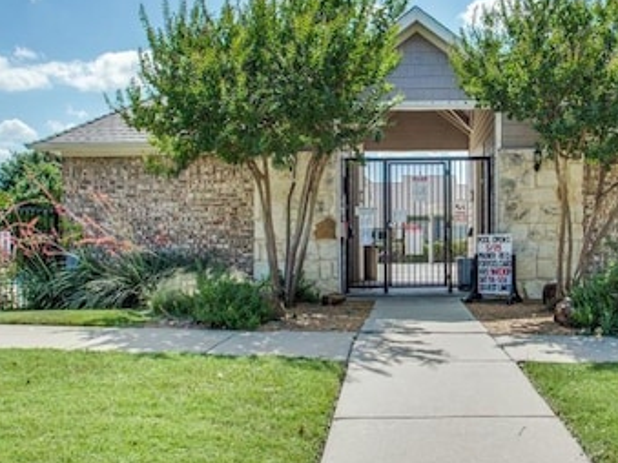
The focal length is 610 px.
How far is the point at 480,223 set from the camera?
12.6 metres

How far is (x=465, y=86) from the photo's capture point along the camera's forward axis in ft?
30.0

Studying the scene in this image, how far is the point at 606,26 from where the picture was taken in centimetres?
801

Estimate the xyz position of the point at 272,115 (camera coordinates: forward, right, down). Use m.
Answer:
(8.74, -0.47, -1.62)

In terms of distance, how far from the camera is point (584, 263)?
9.12 meters

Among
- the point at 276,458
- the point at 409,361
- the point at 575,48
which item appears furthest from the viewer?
the point at 575,48

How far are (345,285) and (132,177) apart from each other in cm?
473

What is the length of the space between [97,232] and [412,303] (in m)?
6.20

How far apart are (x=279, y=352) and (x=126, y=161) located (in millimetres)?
7494

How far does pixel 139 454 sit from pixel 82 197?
10.2 meters

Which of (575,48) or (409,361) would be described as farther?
(575,48)

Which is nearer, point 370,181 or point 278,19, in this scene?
point 278,19

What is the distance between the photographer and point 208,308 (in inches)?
332

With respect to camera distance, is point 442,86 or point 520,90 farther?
point 442,86

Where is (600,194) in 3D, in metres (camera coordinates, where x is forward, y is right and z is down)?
(8.92, 4.51, -0.58)

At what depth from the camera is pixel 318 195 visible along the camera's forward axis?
11789 mm

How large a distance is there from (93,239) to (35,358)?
18.0 feet

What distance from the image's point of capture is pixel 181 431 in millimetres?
4057

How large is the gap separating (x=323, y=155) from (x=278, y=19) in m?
2.17

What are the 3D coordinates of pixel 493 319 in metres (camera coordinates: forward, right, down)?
(8.93, 2.77, 1.33)

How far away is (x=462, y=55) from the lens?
934 centimetres

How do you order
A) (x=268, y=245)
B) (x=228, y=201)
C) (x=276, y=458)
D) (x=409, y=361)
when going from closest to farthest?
(x=276, y=458) < (x=409, y=361) < (x=268, y=245) < (x=228, y=201)

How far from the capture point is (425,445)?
154 inches
